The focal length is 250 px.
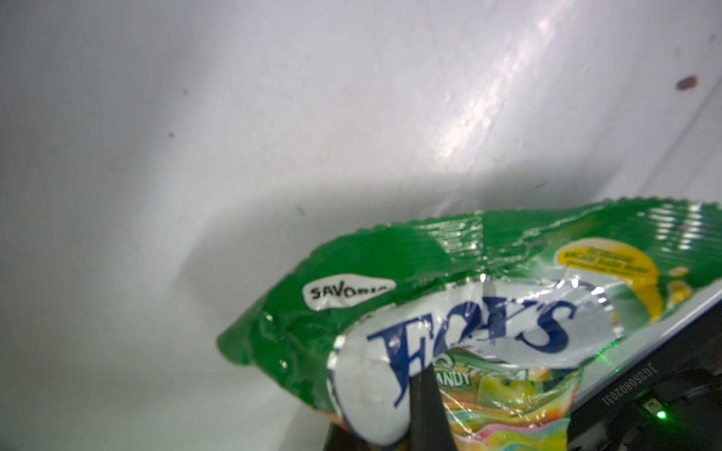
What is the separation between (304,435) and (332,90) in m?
0.077

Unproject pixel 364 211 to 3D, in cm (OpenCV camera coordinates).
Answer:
(-0.2, -0.4, 7.0)

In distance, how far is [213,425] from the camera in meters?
0.099

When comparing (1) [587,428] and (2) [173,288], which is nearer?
(2) [173,288]

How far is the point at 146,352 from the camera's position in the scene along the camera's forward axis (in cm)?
7.7

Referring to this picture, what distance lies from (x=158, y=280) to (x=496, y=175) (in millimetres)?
96

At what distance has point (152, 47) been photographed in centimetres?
4.6

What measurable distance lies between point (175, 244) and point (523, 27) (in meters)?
0.095

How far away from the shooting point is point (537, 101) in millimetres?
64

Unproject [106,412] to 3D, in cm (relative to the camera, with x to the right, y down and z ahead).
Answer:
(-8.9, 5.8, 8.4)

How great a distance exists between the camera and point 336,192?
66mm

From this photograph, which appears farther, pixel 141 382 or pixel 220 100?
pixel 141 382

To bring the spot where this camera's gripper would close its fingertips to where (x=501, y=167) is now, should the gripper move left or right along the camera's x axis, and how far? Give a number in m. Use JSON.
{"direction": "right", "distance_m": 0.035}

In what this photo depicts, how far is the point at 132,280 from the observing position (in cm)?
6.6

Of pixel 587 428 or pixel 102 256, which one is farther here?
pixel 587 428

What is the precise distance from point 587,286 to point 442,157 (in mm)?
50

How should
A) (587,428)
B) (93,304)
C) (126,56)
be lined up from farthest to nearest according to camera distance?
1. (587,428)
2. (93,304)
3. (126,56)

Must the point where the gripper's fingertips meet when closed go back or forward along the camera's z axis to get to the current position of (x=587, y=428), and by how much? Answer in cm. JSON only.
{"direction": "forward", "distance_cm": 7.4}

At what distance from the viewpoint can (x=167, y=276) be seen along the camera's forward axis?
0.222 feet

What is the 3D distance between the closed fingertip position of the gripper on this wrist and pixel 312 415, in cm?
3.2

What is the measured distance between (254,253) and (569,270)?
3.31 inches

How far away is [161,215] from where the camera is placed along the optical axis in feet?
0.197

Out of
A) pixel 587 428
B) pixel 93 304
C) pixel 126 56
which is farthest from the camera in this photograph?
pixel 587 428

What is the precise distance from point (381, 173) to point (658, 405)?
0.183 meters

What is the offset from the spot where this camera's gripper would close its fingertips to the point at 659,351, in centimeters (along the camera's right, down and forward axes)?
(15.1, 1.2, 3.8)

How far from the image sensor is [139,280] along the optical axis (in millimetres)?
67

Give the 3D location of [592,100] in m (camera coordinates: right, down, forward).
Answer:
(0.057, -0.031, 0.066)
